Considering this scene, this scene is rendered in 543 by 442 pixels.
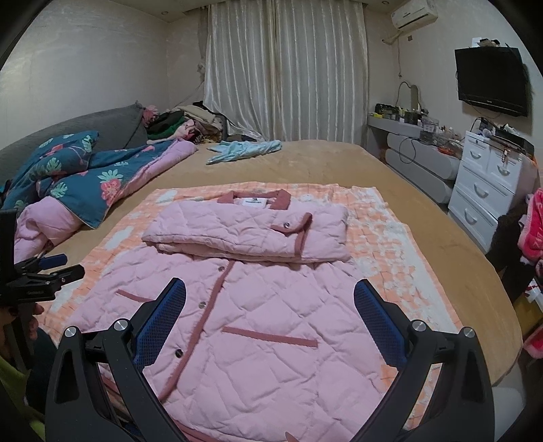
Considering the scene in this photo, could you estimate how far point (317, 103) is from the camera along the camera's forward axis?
237.6cm

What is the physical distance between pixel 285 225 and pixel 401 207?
0.453 m

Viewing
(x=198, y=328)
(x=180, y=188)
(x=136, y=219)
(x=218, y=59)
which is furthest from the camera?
(x=218, y=59)

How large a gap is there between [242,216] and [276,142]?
111.4 cm

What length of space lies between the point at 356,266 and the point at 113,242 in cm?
70.7

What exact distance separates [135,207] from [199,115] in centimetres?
182.9

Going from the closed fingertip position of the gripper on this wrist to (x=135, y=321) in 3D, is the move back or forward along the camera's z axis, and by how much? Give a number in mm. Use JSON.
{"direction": "back", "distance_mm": 60}

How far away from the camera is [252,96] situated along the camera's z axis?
2382mm

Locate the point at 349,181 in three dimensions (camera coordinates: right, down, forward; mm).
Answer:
(339, -181, 841)

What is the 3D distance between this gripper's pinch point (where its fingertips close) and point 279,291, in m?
0.234

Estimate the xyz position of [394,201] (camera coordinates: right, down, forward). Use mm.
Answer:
(451, -78, 657)

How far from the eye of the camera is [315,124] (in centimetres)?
254.0

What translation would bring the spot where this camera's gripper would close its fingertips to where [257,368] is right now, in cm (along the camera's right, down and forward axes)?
(-1.7, 14.9, 9.2)

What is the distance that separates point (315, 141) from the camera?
1635 millimetres

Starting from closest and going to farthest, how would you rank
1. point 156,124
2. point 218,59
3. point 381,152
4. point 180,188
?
point 180,188 → point 156,124 → point 218,59 → point 381,152

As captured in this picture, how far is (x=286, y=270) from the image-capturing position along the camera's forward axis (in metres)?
0.393

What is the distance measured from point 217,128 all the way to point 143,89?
119.3 cm

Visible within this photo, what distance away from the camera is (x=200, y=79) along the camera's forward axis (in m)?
2.323

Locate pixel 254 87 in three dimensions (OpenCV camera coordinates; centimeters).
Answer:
(-20.2, -177.3, 231.6)

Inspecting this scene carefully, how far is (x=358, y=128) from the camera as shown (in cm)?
248.9

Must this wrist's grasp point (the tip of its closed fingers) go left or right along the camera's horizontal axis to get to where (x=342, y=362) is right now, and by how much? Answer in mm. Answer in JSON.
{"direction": "right", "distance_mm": 95}

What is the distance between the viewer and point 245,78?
7.388 feet

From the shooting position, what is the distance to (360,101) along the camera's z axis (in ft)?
7.458

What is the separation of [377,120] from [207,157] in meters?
2.153

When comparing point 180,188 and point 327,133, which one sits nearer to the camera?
point 180,188

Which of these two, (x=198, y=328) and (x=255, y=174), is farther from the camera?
(x=255, y=174)

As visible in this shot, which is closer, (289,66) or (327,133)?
(289,66)
